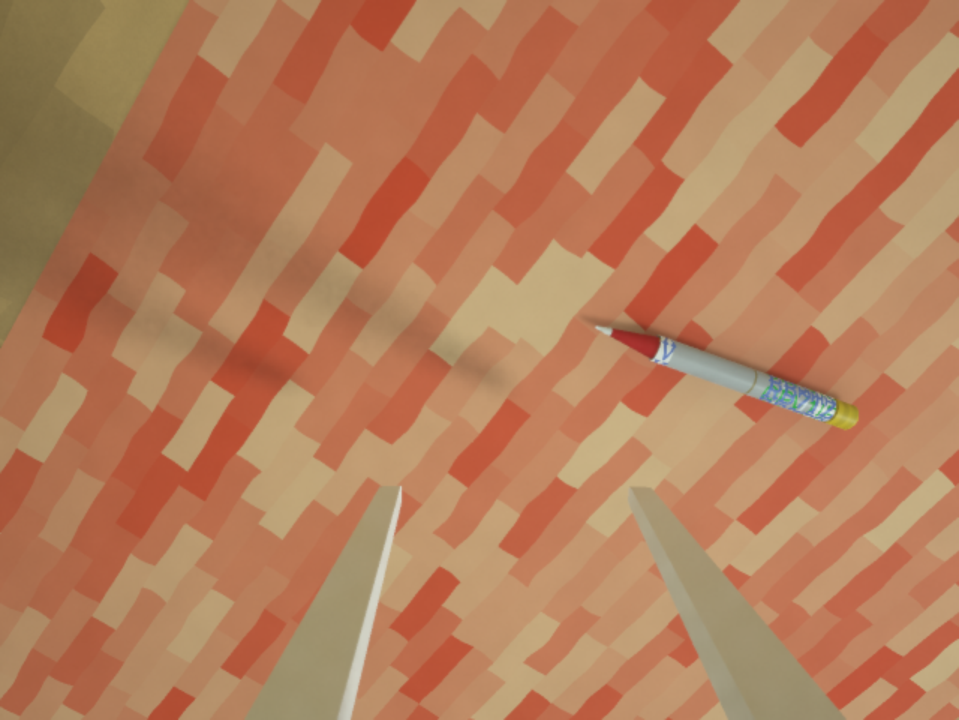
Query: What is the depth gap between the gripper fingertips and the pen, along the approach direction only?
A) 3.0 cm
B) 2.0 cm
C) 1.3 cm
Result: A) 3.0 cm
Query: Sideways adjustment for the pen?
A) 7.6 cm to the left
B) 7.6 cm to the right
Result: B) 7.6 cm to the right
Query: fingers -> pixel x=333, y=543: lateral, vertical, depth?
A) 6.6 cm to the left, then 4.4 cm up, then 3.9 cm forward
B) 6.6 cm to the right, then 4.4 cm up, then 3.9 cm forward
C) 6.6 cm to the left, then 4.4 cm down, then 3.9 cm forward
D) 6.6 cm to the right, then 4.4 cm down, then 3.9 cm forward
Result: C) 6.6 cm to the left, then 4.4 cm down, then 3.9 cm forward
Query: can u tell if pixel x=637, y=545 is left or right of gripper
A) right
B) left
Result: A) right
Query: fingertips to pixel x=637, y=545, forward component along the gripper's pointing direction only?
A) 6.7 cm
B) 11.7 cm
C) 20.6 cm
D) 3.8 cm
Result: D) 3.8 cm
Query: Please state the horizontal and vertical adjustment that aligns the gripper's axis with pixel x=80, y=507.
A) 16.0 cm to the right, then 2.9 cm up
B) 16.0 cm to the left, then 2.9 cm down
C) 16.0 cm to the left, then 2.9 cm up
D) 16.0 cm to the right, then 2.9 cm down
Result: B) 16.0 cm to the left, then 2.9 cm down
